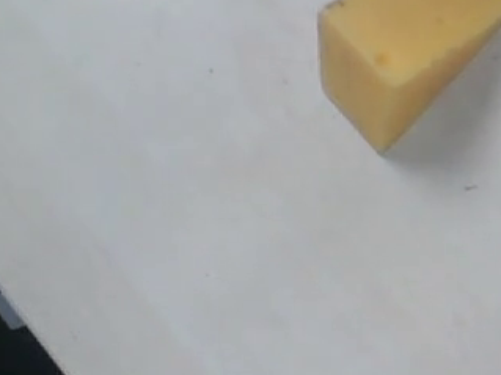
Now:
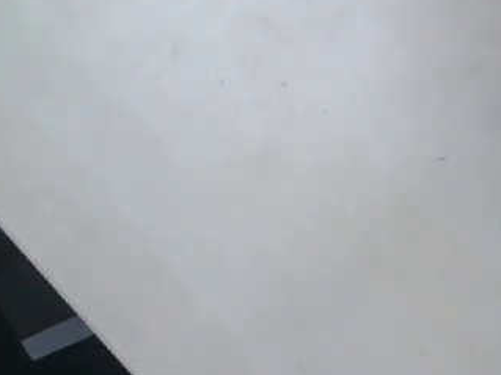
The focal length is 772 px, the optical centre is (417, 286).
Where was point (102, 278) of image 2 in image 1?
[62, 293]
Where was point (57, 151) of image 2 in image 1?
[16, 136]
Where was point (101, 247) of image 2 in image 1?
[61, 256]
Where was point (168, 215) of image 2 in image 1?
[141, 226]
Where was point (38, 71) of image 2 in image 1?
out of view
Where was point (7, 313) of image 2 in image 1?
out of view
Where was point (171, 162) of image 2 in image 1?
[148, 162]
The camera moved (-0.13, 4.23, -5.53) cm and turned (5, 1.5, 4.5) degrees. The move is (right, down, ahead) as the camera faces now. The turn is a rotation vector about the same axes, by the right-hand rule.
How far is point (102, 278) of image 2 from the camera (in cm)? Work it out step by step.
In image 1: (62, 293)
Lens distortion: small
Without the rotation = (62, 293) rotated by (-5, -1.5, -4.5) degrees = (39, 390)
Parallax in y = 390 − 278 = 112 px
Pixels from centre = 390 − 286 = 104 px
Depth = (focal length × move down − pixels from centre × move ahead) ÷ parallax = (772 × 4.23 − 104 × (-5.53)) ÷ 112 = (3265.56 − (-575.12)) ÷ 112 = 3840.68 ÷ 112 = 34.3 cm
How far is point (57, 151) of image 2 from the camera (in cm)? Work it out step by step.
In image 1: (16, 136)
Lens distortion: too large to triangulate
Depth by eye ≈ 35.2 cm
